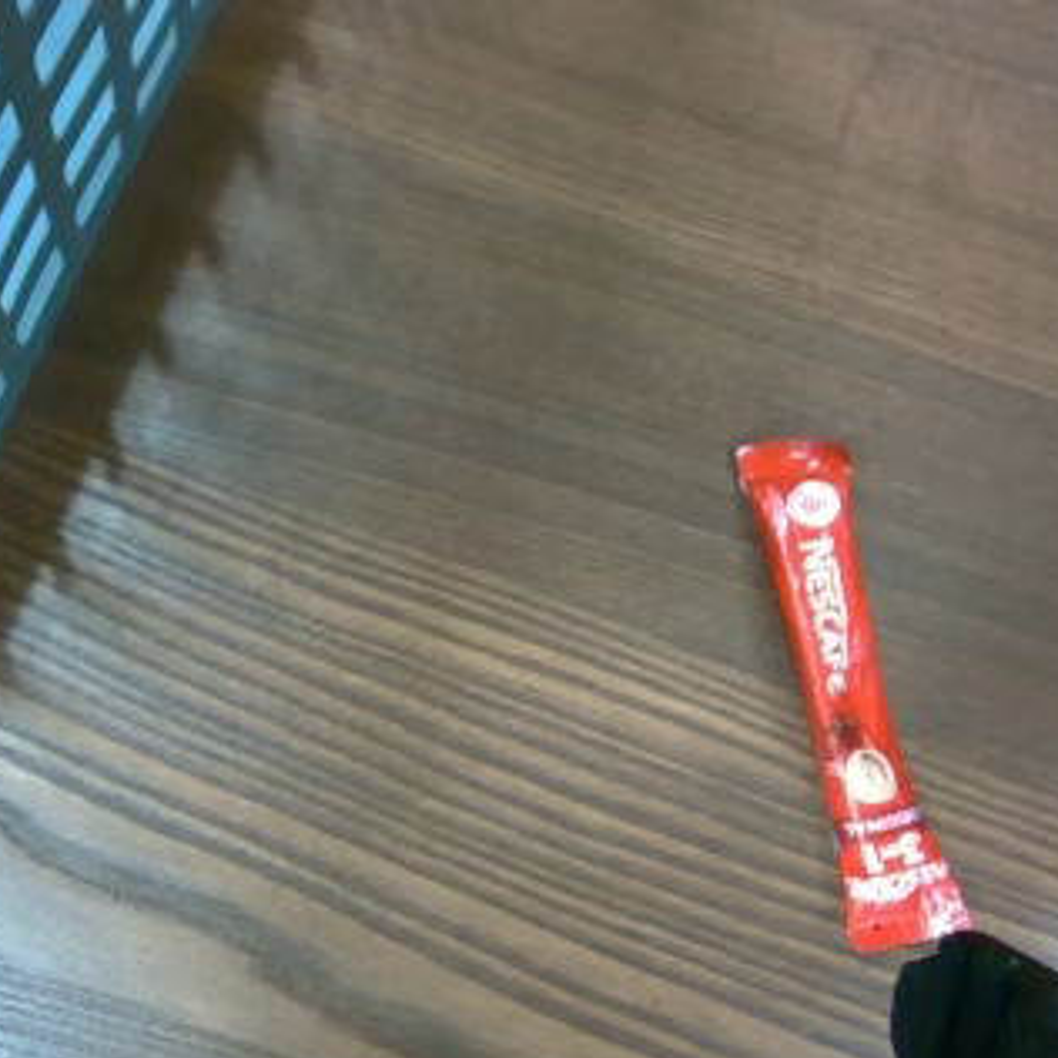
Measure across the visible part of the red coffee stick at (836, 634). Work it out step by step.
Physical size ≈ 15.4 cm
Opposite edges: (788, 438), (913, 942)
Size in the image = sqrt((913 - 788)^2 + (942 - 438)^2) = 519 px
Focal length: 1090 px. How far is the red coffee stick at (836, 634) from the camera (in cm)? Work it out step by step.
Depth = focal length * physical size / size in the image = 1090 * 15.4 / 519 = 32.3 cm
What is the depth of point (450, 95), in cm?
35.2
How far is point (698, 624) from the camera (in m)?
0.331
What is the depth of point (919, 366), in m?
0.348
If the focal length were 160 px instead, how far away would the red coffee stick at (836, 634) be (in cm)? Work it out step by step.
Depth = focal length * physical size / size in the image = 160 * 15.4 / 519 = 4.7 cm
